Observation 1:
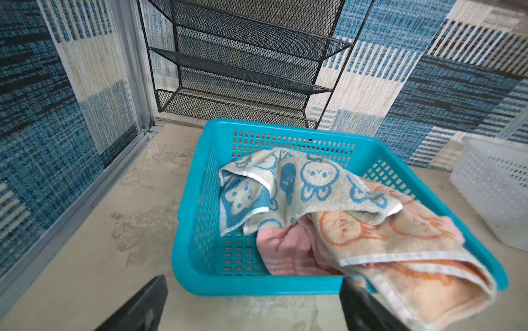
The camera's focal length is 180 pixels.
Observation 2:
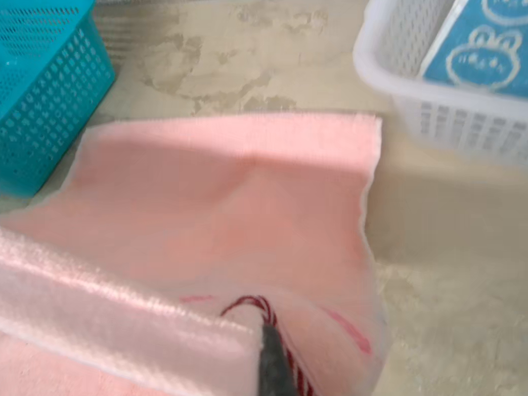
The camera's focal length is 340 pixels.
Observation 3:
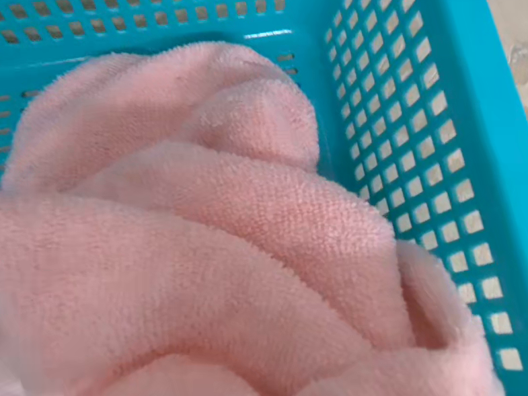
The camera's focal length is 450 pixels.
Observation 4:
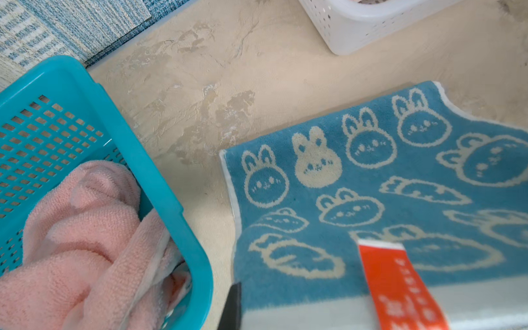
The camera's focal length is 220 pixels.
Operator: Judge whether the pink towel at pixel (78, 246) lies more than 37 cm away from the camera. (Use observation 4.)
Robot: No.
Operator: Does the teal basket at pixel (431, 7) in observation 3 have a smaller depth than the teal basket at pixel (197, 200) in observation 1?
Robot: Yes.
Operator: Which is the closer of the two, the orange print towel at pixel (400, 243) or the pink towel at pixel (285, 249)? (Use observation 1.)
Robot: orange print towel
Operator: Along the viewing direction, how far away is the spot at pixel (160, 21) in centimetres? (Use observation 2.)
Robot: 50.6
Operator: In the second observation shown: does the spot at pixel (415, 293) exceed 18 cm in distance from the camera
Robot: Yes.
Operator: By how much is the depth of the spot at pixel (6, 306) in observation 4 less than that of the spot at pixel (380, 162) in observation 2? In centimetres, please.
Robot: 14.1
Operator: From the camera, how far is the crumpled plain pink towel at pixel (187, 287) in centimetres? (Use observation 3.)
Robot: 14.9
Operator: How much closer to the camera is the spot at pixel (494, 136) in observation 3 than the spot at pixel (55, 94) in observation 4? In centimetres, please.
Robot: 6.6
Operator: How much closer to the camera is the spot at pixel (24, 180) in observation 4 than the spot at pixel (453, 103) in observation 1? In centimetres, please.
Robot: 22.9
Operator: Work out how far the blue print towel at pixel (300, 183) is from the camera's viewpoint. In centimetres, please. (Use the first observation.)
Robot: 25.4
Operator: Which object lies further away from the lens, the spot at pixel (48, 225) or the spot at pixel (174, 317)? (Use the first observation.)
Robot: spot at pixel (48, 225)
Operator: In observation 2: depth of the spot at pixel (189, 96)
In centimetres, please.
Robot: 41.2
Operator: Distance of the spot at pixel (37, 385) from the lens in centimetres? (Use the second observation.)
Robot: 30.8
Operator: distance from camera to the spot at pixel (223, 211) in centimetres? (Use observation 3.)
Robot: 16.0
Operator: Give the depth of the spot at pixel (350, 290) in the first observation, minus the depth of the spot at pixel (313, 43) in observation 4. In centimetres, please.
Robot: -21.9
